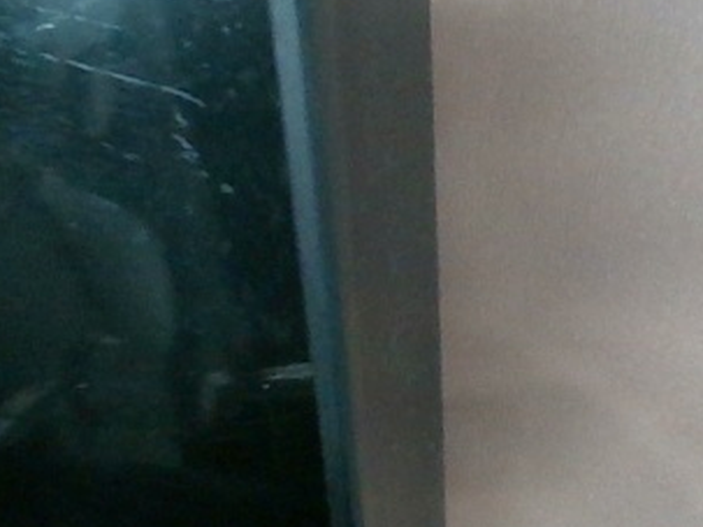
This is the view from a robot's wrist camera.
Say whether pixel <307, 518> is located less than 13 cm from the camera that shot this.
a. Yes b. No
b
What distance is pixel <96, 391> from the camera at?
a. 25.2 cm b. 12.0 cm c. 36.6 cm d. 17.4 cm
a
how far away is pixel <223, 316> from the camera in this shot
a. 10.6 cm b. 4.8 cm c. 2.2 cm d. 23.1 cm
d
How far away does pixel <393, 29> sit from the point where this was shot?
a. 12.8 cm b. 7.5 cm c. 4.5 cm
a
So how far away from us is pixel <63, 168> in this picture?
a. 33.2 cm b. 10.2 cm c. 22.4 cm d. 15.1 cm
c
